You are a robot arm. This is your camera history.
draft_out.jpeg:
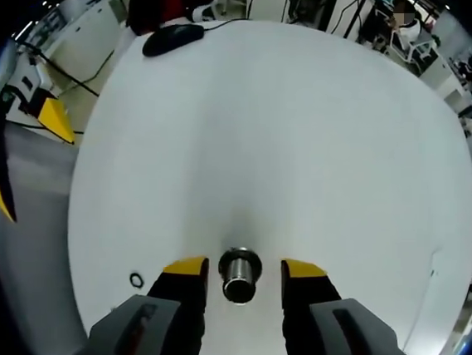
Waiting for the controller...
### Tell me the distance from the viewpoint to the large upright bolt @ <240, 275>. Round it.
roughly 9cm

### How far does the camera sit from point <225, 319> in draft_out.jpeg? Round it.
roughly 13cm

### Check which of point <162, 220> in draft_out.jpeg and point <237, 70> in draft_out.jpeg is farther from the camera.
point <237, 70> in draft_out.jpeg

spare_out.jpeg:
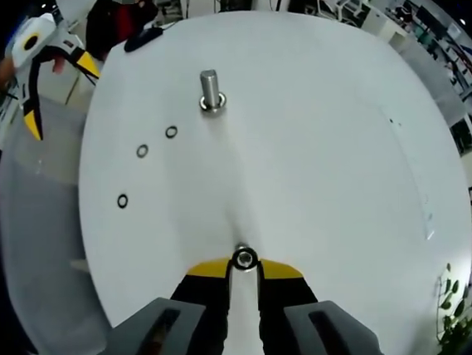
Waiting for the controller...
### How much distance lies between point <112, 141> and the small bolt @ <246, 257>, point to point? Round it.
roughly 25cm

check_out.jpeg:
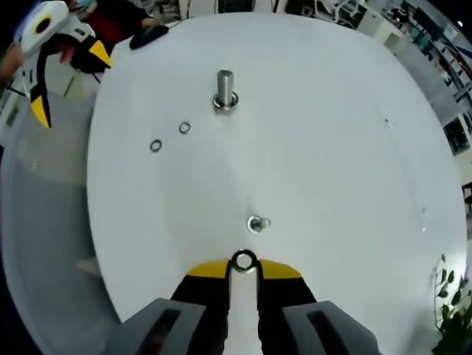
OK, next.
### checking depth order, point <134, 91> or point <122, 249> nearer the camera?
point <122, 249>

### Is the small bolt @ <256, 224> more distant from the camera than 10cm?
yes

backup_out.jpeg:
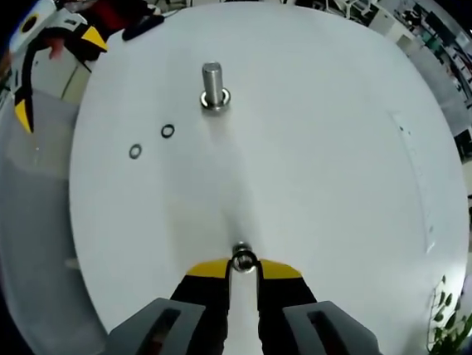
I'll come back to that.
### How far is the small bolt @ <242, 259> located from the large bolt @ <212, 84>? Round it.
roughly 16cm

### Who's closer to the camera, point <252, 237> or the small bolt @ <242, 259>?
the small bolt @ <242, 259>

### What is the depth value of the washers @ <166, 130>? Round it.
roughly 20cm

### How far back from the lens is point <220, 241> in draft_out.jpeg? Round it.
roughly 15cm

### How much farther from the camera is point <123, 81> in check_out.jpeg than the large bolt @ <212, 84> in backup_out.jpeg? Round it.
11cm

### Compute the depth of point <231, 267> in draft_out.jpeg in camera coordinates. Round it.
roughly 11cm

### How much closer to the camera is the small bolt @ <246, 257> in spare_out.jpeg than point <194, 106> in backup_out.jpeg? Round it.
8cm

